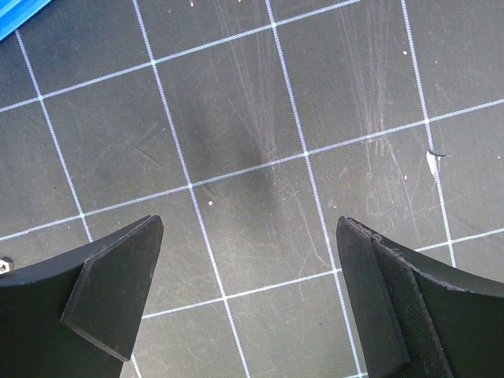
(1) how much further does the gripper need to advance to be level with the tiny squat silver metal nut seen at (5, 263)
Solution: Approximately 4.7 centimeters.
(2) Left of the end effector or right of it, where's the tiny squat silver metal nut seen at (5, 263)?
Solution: Left.
